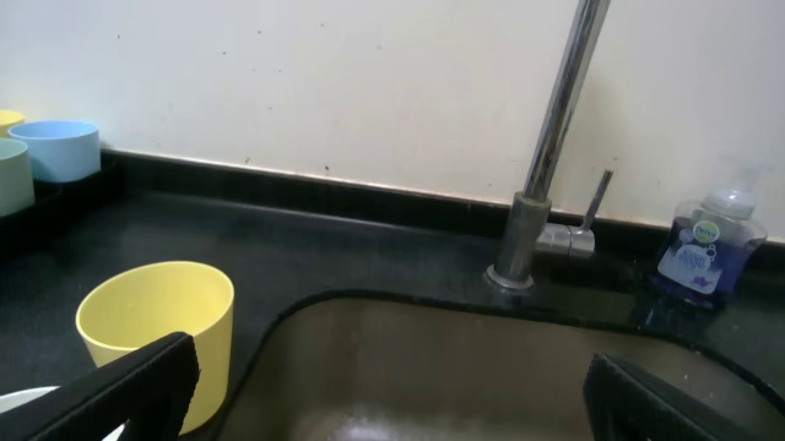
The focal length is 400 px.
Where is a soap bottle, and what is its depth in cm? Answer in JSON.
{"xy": [715, 238], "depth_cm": 34.3}
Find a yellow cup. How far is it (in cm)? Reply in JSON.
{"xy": [164, 298], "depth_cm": 23.8}
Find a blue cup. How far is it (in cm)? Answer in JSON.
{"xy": [64, 142], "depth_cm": 39.0}
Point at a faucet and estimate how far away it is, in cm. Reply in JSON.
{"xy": [532, 234], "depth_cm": 33.5}
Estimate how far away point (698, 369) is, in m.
0.309
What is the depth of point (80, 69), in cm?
40.6
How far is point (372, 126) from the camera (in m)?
0.404
